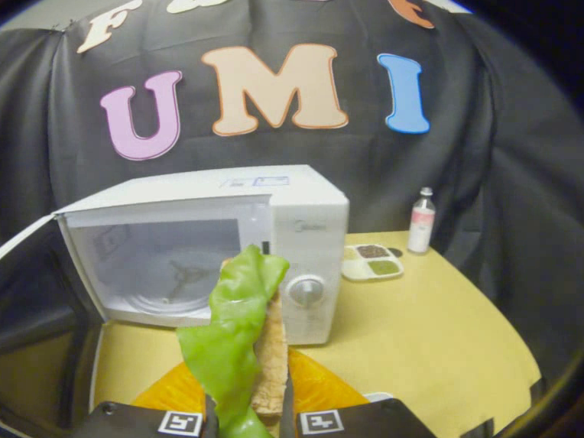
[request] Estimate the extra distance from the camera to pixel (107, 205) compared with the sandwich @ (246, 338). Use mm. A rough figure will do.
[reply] 178
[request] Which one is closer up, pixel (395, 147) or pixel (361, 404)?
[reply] pixel (361, 404)
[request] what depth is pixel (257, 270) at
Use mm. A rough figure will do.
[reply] 123
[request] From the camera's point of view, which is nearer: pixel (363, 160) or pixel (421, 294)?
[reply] pixel (421, 294)
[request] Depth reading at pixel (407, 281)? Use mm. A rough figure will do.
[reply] 511
